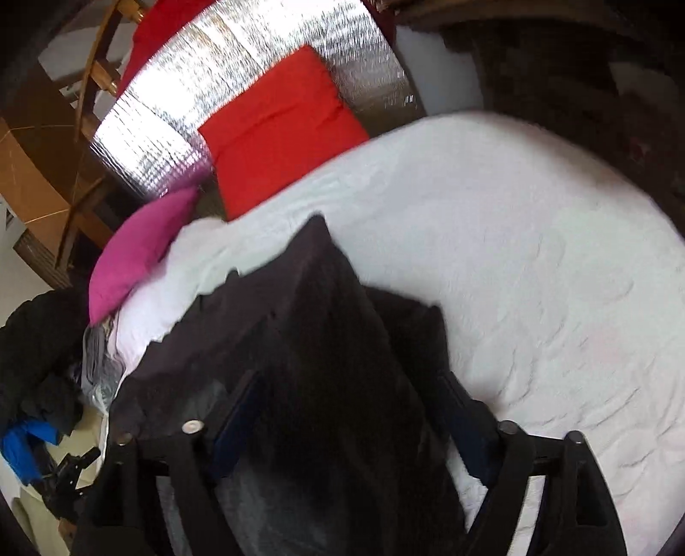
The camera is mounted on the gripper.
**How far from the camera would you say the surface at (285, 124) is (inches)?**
About 20.1 in

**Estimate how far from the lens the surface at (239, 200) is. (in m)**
About 0.570 m

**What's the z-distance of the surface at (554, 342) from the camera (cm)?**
About 12.9 cm

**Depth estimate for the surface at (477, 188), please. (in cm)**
About 23.6 cm

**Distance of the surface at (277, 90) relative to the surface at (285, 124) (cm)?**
About 12.5 cm

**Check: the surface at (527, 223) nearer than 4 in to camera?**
No

